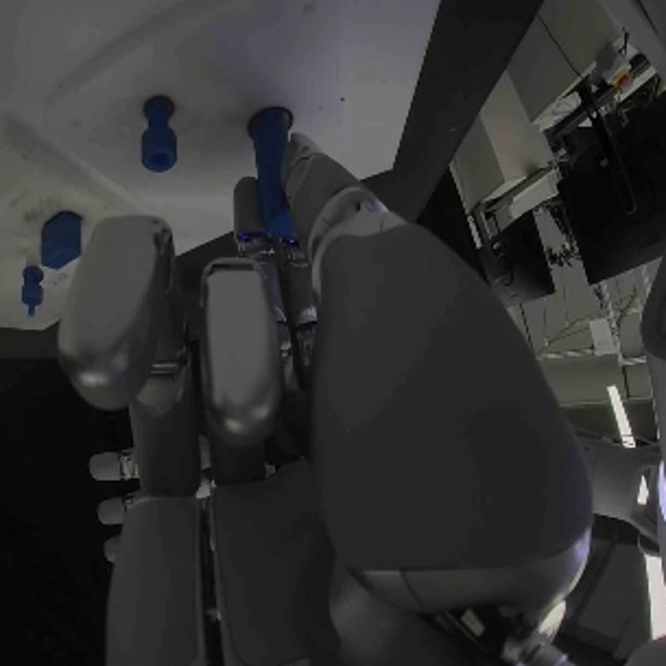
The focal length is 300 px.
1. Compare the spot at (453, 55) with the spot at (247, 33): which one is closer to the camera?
The spot at (247, 33), by the look of it.
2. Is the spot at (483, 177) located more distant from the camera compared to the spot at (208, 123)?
Yes.
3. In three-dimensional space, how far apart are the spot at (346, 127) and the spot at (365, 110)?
approx 0.6 in
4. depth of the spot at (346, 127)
It's roughly 5.9 in from the lens.
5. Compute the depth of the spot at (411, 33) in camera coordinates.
That's 3.9 in.
